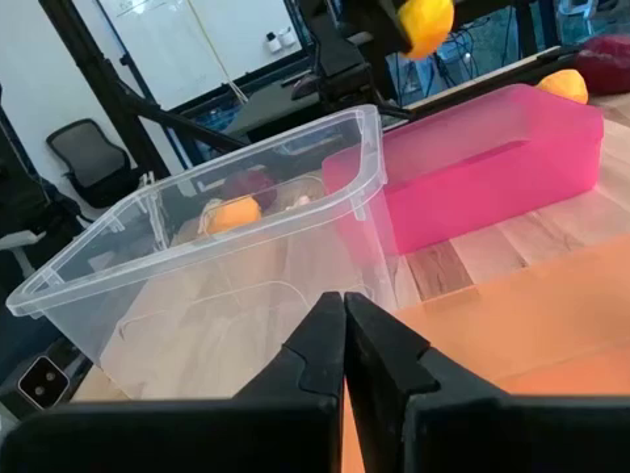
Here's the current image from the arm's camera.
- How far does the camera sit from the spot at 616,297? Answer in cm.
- 23.9 centimeters
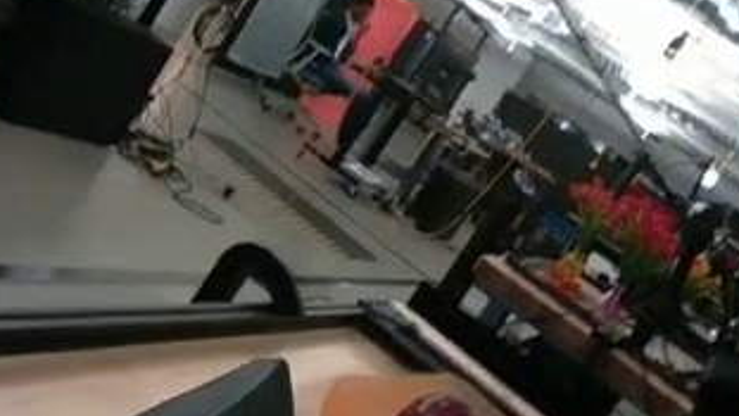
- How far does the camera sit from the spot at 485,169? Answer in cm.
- 572.7 centimeters
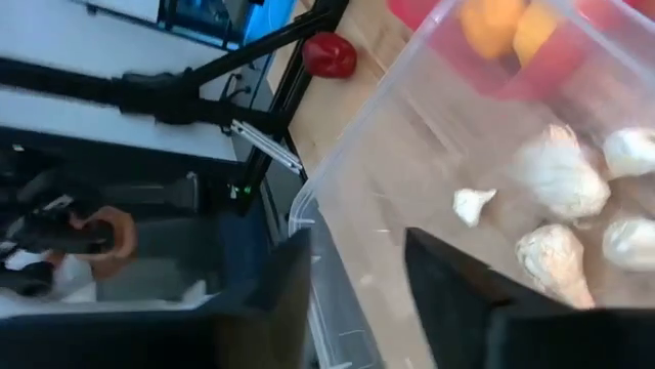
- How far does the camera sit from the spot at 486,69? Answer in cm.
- 28.5 centimeters
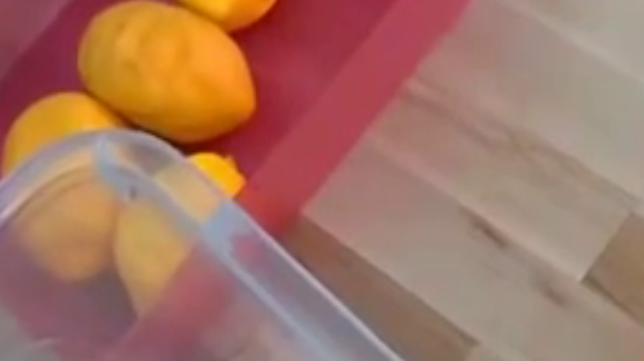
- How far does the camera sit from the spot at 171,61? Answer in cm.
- 34.3 centimeters
